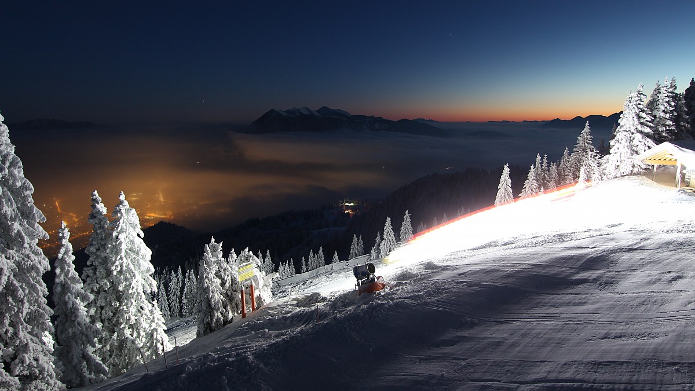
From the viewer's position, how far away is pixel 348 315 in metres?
11.8

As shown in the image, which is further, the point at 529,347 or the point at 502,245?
the point at 502,245

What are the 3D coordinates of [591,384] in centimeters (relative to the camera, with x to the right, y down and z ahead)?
(516, 401, 702)

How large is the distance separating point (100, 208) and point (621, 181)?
46.4 meters

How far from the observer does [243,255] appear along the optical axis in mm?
33094

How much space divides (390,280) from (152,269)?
14.6 metres

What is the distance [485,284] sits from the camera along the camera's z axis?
1310cm

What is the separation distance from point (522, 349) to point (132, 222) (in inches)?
807

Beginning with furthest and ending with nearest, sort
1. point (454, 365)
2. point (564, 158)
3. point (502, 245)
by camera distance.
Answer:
point (564, 158) → point (502, 245) → point (454, 365)

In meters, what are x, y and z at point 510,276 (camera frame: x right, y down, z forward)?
(6.63, 3.30, 13.50)

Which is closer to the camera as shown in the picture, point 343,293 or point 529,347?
point 529,347

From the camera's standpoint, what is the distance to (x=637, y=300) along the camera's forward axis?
10.4 metres

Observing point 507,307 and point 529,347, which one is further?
point 507,307

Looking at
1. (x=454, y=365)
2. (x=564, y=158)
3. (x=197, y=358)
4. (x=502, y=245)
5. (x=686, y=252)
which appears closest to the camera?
(x=454, y=365)

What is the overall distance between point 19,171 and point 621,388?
67.4 feet

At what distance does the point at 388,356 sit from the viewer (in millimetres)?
9336

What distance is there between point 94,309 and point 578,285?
77.4 ft

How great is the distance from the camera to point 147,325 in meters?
19.9

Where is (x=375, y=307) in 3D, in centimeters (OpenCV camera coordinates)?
(102, 407, 1208)

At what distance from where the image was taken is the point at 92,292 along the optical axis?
1884 cm

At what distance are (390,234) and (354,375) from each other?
6555 centimetres

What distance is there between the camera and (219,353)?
11562 mm

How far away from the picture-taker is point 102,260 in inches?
741
